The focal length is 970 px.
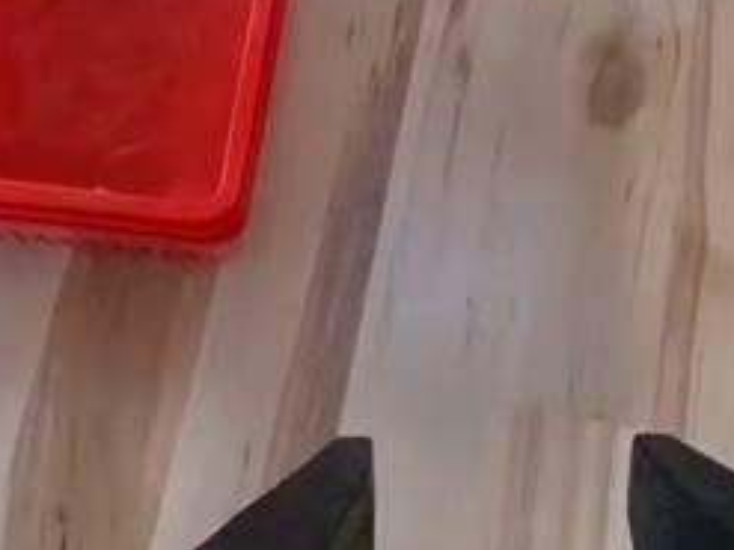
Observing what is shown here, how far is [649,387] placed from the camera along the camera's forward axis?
0.28m

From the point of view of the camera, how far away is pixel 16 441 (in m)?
0.28

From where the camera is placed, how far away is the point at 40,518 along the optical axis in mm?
268

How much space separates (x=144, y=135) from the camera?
0.29m

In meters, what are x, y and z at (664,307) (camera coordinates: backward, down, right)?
(-0.287, 0.010, 0.090)

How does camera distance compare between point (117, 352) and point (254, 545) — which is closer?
point (254, 545)

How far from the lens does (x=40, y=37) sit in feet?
1.00

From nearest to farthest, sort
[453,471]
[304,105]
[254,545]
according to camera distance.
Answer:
[254,545]
[453,471]
[304,105]

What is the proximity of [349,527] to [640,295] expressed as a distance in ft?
0.73

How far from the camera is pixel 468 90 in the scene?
309mm

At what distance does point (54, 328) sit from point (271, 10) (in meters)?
0.12

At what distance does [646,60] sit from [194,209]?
0.17m

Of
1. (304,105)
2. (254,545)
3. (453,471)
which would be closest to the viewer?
(254,545)

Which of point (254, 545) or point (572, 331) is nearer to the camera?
point (254, 545)

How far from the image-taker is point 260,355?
28.2 cm

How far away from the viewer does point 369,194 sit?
29.8cm

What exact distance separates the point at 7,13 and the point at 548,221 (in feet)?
0.58

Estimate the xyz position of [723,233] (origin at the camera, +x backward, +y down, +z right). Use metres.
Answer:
(-0.294, -0.013, 0.111)

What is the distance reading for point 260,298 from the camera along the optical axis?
0.943ft

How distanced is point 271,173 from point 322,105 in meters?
0.03

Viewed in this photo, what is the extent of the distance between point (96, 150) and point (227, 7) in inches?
2.39

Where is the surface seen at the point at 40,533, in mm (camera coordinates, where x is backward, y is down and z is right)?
(-267, 71, -89)

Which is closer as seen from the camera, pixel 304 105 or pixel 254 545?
pixel 254 545
